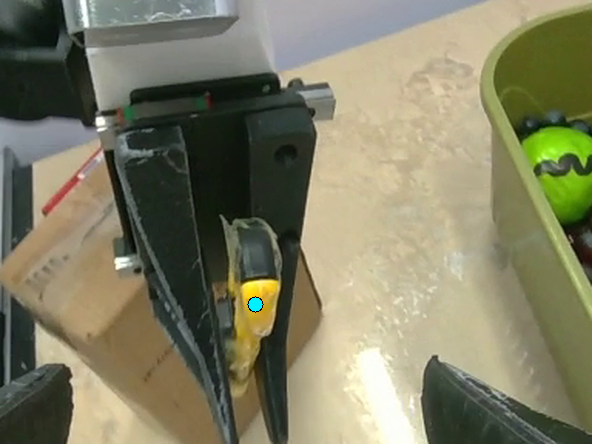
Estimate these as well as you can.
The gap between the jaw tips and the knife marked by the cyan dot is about 1.8 centimeters.
